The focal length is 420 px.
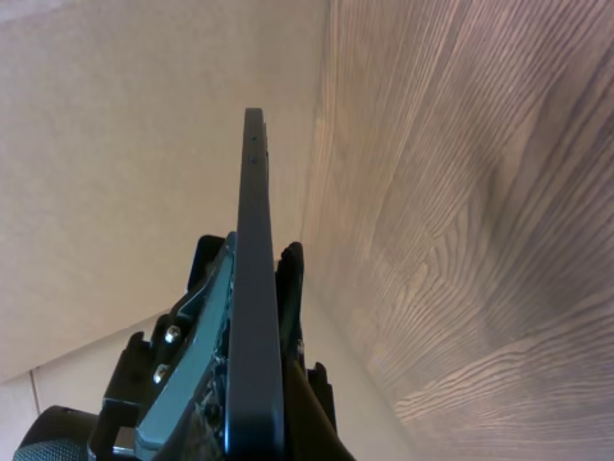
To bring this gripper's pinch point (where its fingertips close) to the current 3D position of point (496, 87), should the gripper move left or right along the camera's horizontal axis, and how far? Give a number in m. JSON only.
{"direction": "right", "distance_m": 0.151}

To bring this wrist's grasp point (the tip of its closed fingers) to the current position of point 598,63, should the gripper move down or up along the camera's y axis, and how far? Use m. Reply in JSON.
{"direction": "up", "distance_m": 0.132}

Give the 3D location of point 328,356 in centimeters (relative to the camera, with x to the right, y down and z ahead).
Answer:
(4.5, 28.6, 95.0)

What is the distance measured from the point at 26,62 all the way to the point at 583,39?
1.368ft

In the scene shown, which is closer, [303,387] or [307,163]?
[303,387]

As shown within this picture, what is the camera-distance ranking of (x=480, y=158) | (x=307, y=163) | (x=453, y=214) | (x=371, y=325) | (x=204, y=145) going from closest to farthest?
1. (x=480, y=158)
2. (x=453, y=214)
3. (x=204, y=145)
4. (x=307, y=163)
5. (x=371, y=325)

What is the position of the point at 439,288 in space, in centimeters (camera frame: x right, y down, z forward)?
(15.8, 7.0, 52.0)

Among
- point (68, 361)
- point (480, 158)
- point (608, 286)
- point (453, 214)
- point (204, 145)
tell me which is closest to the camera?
point (608, 286)

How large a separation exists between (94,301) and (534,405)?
0.656 meters

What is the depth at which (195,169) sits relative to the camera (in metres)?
0.565

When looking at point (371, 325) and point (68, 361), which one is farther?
point (68, 361)

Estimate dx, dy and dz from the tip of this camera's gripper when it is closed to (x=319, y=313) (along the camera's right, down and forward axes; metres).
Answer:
(0.036, 0.163, 0.908)

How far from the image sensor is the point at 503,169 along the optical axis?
0.354 metres

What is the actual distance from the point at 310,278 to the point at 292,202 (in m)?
0.288

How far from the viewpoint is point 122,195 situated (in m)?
0.527

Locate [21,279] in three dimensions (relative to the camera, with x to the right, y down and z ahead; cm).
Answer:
(-40.5, 7.0, 54.9)

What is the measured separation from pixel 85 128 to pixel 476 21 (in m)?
0.379

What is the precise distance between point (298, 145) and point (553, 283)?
1.304ft

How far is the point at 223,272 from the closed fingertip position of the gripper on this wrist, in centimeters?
5.0

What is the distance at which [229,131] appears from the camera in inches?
21.28

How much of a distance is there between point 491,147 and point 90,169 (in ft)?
1.386

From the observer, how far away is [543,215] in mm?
340

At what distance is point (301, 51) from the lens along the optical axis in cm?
49.6

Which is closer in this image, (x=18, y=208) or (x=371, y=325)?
(x=18, y=208)

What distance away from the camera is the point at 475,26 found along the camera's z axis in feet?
1.042

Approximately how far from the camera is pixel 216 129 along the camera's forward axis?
526 mm

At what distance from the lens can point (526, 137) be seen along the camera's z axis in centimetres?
32.2
